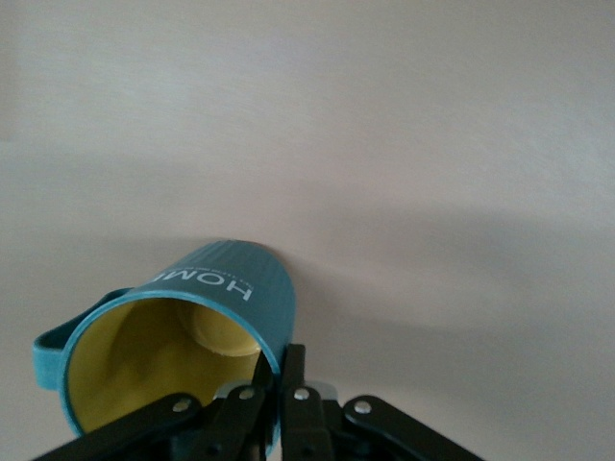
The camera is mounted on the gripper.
What depth does the camera see point (x=590, y=394) at? (in millimeters)
232 millimeters

Looking at this photo, is point (x=325, y=411) or point (x=546, y=207) farther from where the picture was taken?
point (x=546, y=207)

Am I right that point (x=228, y=272) is closer to the camera than point (x=290, y=133), or not? Yes or no?
yes

I want to know how far point (x=183, y=48) is from the camera. (in millimeters)
205 millimeters

How far away does point (x=369, y=305) sit from the point where this was shot? (in millimeters)
228 millimeters

Between point (x=325, y=411) and point (x=183, y=48), how far is it? (in millimeters)
197 millimeters

